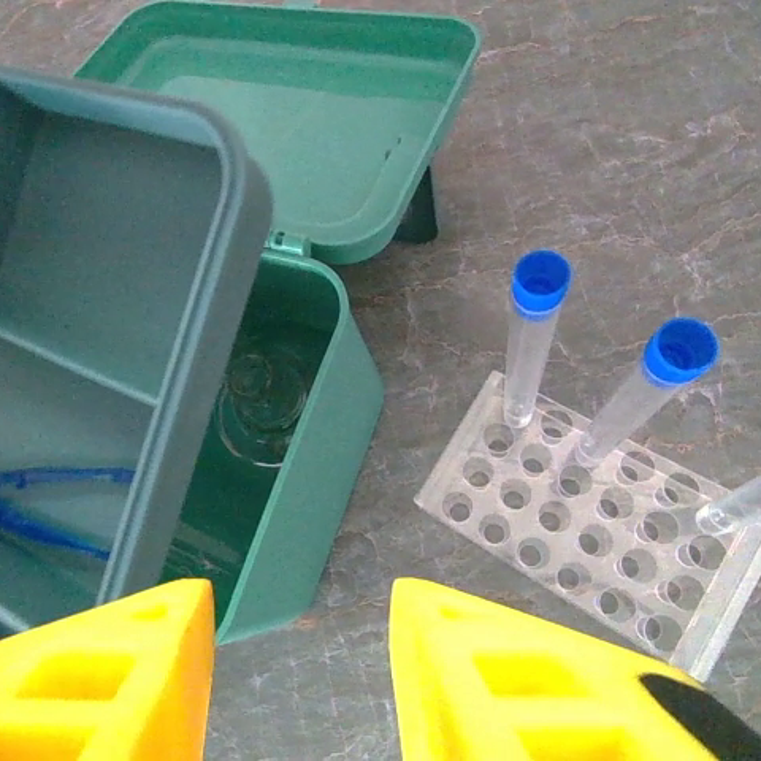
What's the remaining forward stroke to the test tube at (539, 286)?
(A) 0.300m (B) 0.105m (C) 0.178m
B
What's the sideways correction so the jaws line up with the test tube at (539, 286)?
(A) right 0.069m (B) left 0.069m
A
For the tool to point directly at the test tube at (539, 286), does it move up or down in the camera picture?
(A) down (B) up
B
